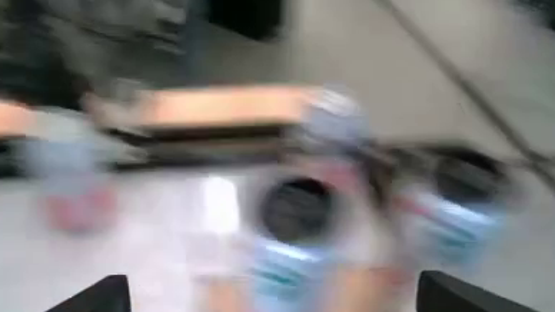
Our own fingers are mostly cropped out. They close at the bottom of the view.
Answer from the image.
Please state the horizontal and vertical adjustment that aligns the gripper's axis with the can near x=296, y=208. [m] 0.024 right / 0.024 down
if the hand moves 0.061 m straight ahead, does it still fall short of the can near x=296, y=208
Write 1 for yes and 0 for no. 1
